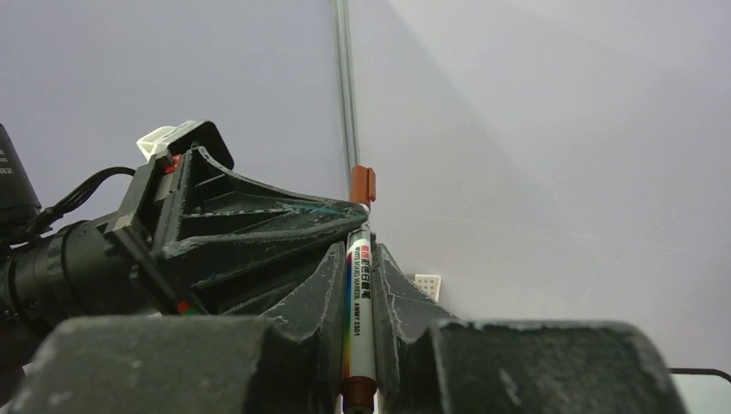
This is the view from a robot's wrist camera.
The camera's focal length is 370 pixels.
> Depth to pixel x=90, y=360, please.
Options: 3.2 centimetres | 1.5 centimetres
3.2 centimetres
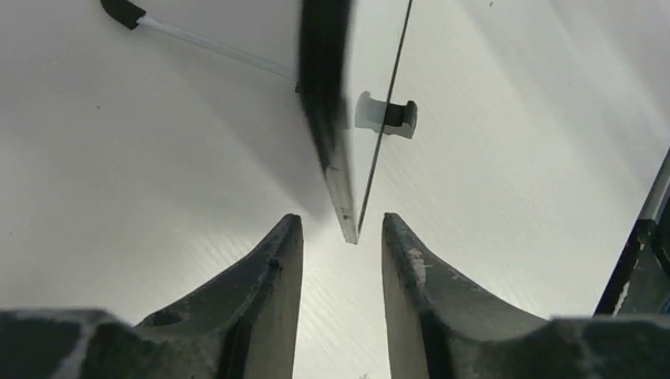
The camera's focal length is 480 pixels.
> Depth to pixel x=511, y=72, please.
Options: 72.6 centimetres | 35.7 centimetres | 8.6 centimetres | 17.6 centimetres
35.7 centimetres
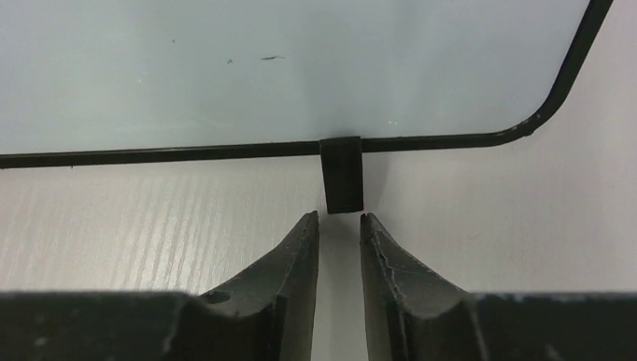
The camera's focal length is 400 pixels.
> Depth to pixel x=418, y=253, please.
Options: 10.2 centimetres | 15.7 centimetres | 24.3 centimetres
15.7 centimetres
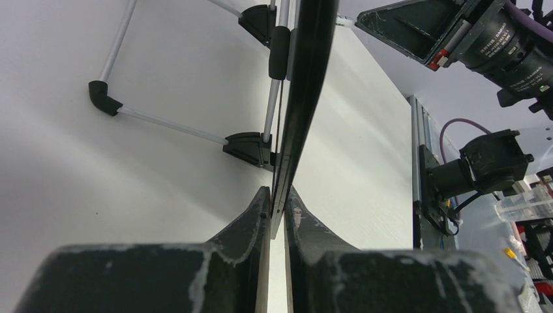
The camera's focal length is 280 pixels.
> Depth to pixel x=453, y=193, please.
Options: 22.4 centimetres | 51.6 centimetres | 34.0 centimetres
51.6 centimetres
